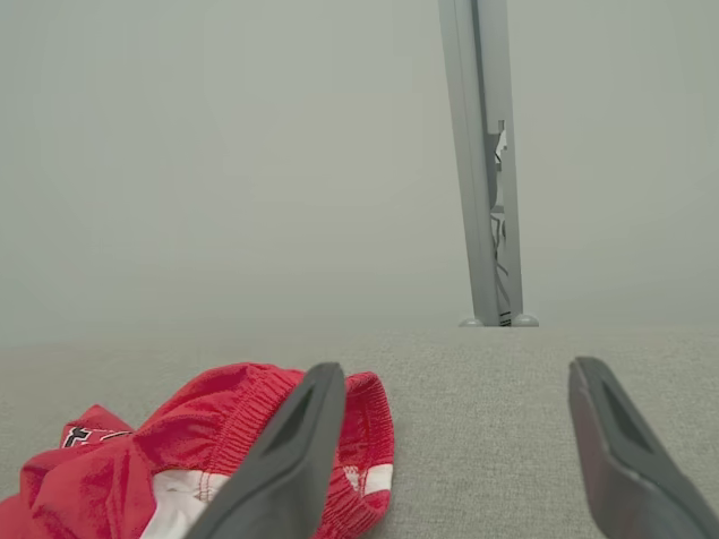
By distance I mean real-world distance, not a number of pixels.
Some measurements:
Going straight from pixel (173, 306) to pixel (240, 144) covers 301 mm.
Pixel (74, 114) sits 867 mm from the camera.
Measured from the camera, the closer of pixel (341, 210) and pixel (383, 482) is pixel (383, 482).
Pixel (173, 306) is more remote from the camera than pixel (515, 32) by 308 mm.
